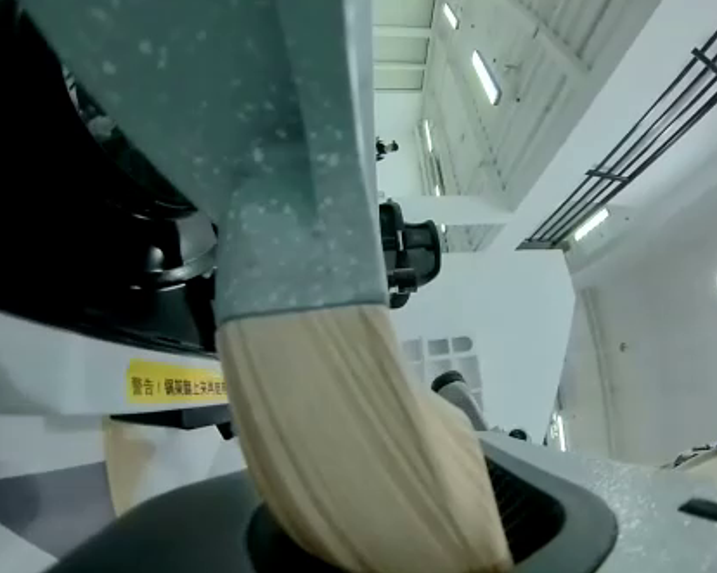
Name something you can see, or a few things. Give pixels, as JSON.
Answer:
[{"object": "handle", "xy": [581, 535]}, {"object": "pan", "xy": [210, 78]}]

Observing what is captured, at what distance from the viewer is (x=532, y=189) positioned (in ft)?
6.437

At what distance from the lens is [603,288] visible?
386.2 cm

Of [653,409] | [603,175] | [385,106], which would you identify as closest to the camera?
[603,175]

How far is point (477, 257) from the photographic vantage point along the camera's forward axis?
3.161 metres

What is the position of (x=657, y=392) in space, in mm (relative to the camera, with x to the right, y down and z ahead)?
(4923, 1765, 2337)

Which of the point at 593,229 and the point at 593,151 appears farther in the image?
the point at 593,229

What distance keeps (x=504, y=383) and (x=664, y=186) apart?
11.011 ft

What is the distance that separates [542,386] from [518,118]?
10.946 feet

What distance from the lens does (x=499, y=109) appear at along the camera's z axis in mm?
2723

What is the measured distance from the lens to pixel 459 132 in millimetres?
4077

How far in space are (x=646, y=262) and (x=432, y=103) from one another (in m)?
5.720

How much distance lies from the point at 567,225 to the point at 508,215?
3.950 feet

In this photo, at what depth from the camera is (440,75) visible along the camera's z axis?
15.154 feet

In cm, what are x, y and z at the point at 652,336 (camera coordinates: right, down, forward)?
(488.8, 77.6, 259.4)

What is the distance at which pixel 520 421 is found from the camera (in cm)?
250.9

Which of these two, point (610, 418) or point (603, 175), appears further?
point (610, 418)

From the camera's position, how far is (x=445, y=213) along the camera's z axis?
250.6 centimetres
